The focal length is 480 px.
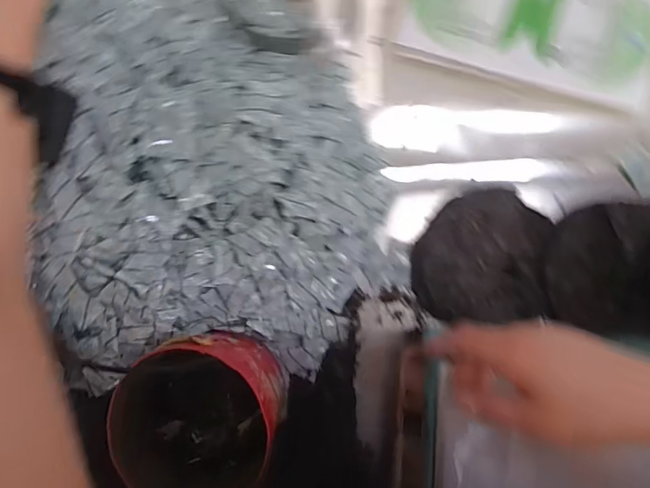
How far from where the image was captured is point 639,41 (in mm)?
624

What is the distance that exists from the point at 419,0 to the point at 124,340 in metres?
0.559

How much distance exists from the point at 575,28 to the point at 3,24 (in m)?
0.615

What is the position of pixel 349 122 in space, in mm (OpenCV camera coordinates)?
(32, -159, 632)

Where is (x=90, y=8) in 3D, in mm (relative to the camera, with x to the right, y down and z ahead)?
(-290, -292, 585)

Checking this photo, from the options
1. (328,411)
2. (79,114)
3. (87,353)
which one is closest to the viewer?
(79,114)

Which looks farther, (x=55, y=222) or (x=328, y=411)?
(x=328, y=411)

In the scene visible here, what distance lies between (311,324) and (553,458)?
304mm

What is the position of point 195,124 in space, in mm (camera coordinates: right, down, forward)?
(-151, -139, 556)

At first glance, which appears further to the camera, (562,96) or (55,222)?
(562,96)

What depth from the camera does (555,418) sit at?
29.7 centimetres

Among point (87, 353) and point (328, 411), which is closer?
point (87, 353)

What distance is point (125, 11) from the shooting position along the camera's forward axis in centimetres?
60.4

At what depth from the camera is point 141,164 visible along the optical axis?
0.536 metres

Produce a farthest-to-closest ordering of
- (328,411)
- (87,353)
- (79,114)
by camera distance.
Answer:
(328,411), (87,353), (79,114)

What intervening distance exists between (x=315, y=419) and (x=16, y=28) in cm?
53.4

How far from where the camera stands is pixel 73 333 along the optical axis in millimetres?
559

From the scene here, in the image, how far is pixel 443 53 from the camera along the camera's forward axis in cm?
63.6

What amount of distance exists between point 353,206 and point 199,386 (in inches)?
11.43

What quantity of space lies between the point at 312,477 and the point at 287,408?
92mm

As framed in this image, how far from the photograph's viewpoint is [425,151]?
63.0cm

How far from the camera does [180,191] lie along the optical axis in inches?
20.99

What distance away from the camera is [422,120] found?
0.640 metres
